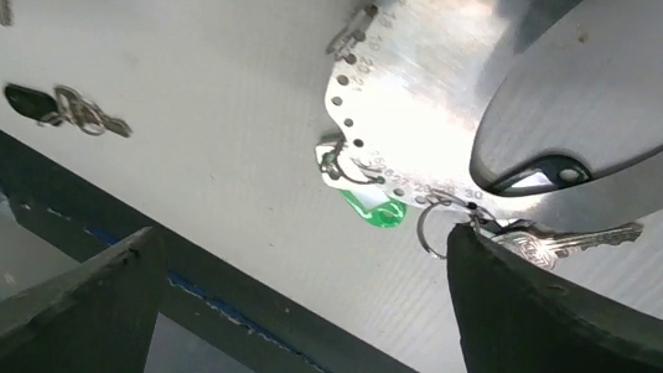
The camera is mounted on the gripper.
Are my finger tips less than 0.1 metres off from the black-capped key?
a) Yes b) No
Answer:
b)
